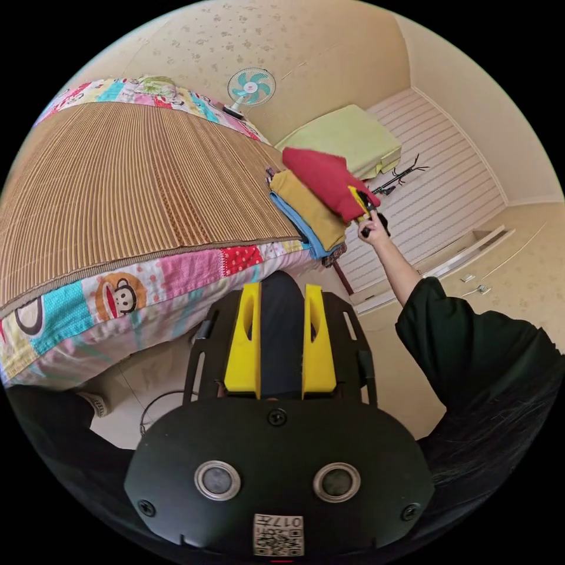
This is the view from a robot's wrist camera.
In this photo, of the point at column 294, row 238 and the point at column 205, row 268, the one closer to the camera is the point at column 205, row 268.
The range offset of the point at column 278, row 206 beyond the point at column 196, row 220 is 0.310 metres.
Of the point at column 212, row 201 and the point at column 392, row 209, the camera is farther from the point at column 392, row 209.
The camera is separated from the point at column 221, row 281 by 0.418 metres.
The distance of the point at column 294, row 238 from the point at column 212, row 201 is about 0.374 metres.
